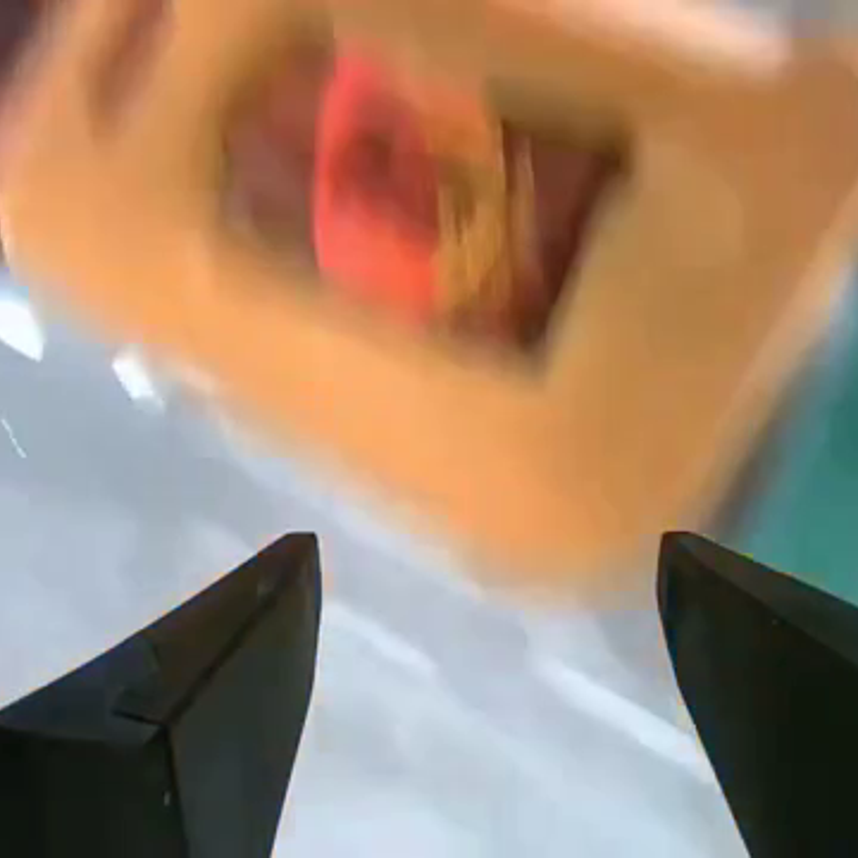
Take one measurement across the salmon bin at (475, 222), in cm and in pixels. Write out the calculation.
Actual size ≈ 20.8 cm
Opposite edges: (8, 255), (823, 317)
Apparent size = sqrt((823 - 8)^2 + (317 - 255)^2) = 817 px
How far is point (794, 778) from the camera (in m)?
0.07
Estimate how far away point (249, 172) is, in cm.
26.4
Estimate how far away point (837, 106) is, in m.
0.17
